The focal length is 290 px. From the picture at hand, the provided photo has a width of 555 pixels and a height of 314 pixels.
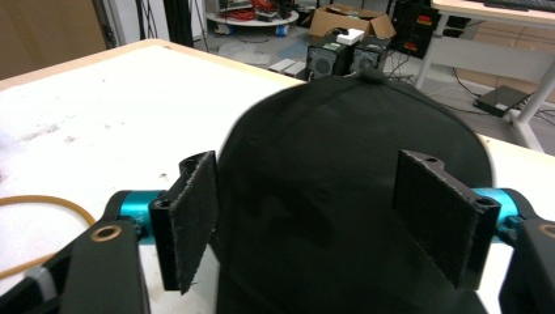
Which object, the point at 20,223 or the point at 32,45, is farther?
the point at 32,45

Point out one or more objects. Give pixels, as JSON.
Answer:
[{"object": "cap", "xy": [354, 149]}]

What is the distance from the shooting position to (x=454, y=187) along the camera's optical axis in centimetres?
7.1

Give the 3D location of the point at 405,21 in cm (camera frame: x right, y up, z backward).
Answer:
(106.2, 112.3, -234.8)

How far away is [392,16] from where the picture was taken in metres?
2.454

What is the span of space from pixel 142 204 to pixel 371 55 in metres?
1.671

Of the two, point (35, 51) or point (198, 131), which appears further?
point (35, 51)

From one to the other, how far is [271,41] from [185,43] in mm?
1452

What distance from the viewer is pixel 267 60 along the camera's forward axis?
2.199 meters

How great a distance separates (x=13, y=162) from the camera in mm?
285

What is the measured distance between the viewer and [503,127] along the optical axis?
165.3 cm

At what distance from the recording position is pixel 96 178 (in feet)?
0.895

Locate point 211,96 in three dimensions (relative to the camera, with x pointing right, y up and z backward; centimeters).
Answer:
(-9.4, 8.7, -40.7)

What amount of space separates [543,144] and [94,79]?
2.050 meters

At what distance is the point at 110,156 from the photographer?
0.299 m

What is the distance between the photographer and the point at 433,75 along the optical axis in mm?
2207

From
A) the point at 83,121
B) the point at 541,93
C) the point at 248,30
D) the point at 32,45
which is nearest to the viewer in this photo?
the point at 83,121

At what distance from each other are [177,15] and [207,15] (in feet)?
5.614
